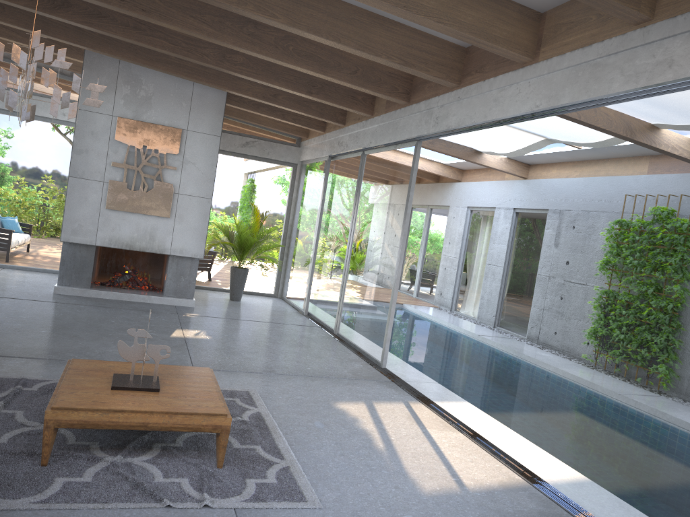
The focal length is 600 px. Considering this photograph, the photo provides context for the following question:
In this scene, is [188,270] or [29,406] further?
[188,270]

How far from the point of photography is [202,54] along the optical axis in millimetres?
7289

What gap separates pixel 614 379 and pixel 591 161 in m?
3.81

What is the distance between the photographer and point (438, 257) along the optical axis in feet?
49.2

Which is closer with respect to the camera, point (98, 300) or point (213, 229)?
point (98, 300)

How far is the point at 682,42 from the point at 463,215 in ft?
34.7

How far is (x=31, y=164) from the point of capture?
10318 mm

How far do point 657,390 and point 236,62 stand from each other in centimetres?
717

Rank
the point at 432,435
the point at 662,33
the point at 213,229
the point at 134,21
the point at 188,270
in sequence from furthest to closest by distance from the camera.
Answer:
1. the point at 213,229
2. the point at 188,270
3. the point at 134,21
4. the point at 432,435
5. the point at 662,33

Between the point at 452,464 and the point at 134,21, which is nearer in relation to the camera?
the point at 452,464

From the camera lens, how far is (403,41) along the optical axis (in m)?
5.62

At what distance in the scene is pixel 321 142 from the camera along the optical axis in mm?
10429

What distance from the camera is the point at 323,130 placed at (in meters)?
10.2

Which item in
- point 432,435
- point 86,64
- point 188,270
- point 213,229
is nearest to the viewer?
point 432,435

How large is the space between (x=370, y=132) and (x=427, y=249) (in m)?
7.84

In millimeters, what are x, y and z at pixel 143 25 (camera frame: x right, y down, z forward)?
(-2379, -2745, 7045)

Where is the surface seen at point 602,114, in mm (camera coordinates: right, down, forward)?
(3148, -1757, 7299)

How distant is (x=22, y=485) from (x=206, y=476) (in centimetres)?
97

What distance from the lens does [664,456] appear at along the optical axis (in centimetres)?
558

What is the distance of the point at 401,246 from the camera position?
7.05 m

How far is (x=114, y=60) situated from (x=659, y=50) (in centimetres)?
741

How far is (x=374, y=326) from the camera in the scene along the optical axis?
7.50m

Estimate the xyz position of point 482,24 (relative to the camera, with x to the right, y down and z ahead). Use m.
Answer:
(1.05, -1.79, 4.57)
